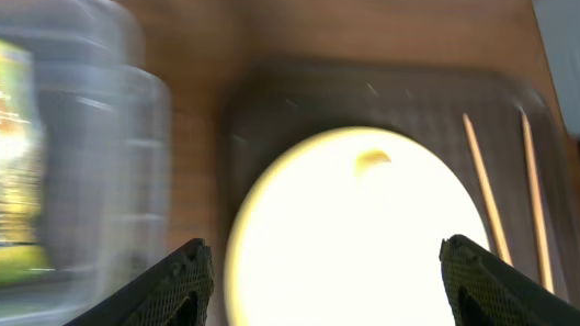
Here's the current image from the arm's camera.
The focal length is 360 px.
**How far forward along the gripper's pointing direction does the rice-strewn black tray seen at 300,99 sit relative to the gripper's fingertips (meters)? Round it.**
0.18 meters

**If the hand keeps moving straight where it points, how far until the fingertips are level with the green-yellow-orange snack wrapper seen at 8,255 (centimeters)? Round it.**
6 centimeters

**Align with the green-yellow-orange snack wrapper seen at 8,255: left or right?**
left

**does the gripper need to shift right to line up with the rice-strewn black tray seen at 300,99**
no

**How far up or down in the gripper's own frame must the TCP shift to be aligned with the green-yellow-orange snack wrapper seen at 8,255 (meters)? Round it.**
0.07 meters down

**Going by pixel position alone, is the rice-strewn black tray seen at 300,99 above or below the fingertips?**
above

